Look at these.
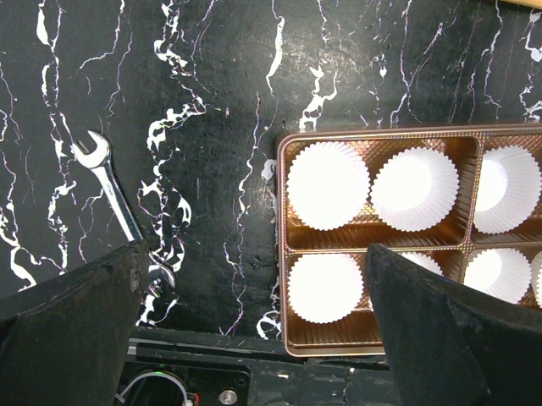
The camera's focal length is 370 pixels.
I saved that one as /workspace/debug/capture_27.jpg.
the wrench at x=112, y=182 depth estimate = 0.337 m.
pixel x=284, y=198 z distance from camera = 0.308 m.
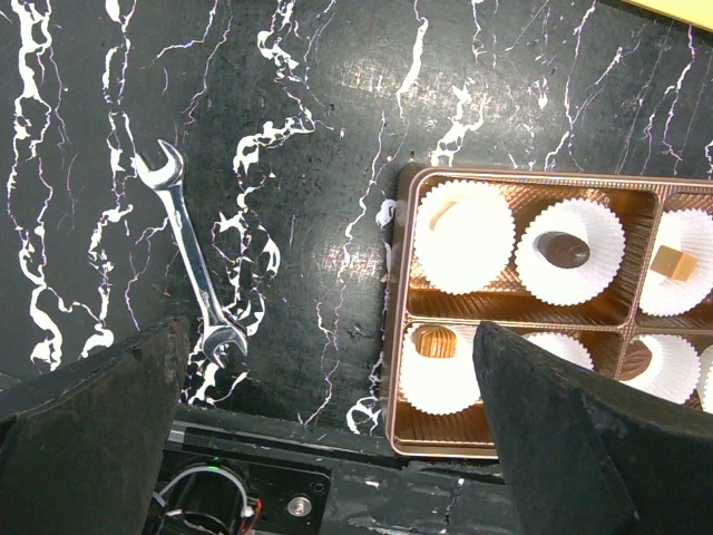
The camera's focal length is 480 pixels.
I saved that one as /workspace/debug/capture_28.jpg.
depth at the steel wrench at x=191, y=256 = 0.351 m.
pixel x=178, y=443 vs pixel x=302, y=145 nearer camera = Pixel x=302, y=145.
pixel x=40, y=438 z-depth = 0.073 m.
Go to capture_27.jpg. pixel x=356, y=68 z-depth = 0.319 m.
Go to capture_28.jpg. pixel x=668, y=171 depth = 0.356 m.
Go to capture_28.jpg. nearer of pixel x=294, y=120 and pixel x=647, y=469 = Pixel x=647, y=469.
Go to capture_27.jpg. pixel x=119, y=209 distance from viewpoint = 0.344 m.
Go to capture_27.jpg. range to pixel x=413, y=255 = 0.334 m.
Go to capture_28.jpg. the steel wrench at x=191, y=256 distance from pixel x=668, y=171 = 0.354 m.
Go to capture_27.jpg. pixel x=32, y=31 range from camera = 0.302 m.
